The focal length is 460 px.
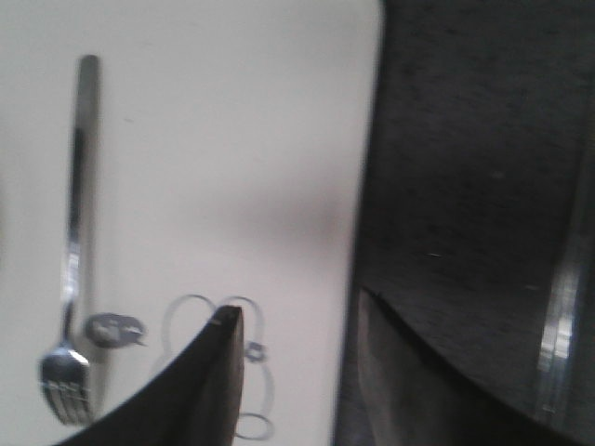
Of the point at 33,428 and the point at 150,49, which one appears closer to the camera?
the point at 150,49

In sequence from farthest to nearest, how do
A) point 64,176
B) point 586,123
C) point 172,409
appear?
point 64,176 > point 586,123 > point 172,409

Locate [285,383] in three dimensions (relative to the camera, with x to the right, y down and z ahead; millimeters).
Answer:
(-4, 81, 218)

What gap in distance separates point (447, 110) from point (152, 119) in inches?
5.29

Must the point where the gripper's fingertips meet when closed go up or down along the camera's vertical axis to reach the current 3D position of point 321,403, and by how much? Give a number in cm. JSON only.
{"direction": "down", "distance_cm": 5.8}

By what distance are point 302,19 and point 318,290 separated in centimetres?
12.2

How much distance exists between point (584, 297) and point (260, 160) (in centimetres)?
15.6

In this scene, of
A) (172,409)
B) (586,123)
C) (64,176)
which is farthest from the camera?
(64,176)

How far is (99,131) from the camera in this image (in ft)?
0.715

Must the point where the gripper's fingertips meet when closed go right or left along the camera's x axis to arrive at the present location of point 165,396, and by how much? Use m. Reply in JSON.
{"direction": "left", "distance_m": 0.024}

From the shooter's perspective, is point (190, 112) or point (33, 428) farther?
point (33, 428)

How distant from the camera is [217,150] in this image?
8.38 inches

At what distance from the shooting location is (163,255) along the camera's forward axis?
0.721 ft

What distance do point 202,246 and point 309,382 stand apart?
8.2 centimetres

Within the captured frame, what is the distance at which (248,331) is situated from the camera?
0.716 feet

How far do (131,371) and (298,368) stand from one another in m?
0.083

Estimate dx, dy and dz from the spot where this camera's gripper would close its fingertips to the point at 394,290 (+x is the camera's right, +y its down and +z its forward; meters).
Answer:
(0.043, 0.004, 0.095)

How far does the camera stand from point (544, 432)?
0.204ft

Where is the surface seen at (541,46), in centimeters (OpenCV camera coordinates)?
(10.5, -7.0, 19.7)

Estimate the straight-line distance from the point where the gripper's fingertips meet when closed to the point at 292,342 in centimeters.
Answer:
10.4

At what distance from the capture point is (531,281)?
0.205 m

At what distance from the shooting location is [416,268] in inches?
8.25

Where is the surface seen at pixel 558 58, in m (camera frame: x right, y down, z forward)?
(0.112, -0.065, 0.196)

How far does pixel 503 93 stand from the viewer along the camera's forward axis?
0.655 feet

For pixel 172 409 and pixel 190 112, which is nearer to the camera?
pixel 172 409

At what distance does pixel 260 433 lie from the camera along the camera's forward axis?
0.222m

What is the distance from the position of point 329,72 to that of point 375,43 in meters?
0.023
